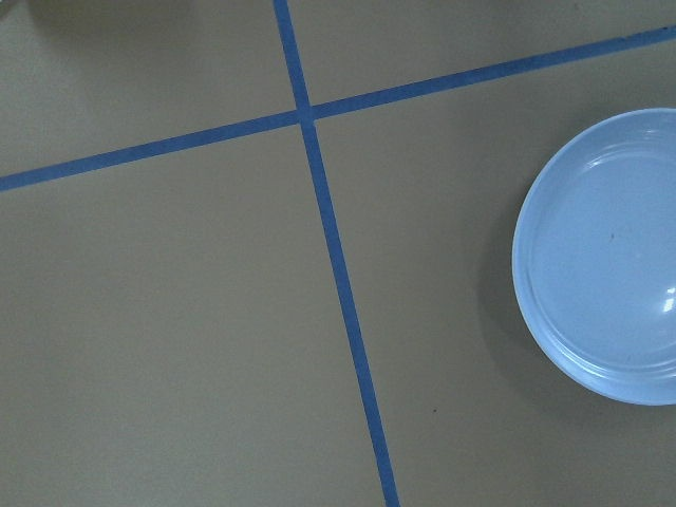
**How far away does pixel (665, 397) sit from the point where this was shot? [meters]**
0.339 meters.

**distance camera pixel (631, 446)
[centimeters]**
36.4 centimeters.

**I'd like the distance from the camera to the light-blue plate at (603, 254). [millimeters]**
354 millimeters.

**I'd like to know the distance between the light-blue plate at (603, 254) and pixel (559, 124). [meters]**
0.099 meters.

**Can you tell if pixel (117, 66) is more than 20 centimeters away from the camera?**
Yes.

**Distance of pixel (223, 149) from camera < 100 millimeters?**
No.

